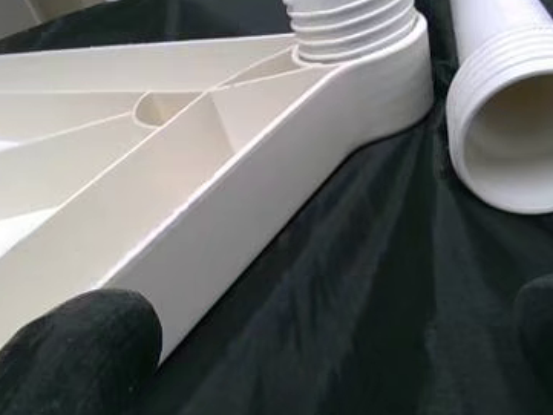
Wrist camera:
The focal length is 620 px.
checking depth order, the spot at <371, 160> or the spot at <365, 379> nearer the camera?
The spot at <365, 379>.
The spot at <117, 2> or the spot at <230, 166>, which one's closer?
The spot at <230, 166>.
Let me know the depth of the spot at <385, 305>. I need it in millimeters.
176 mm.
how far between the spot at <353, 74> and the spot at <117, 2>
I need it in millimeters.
415 mm.
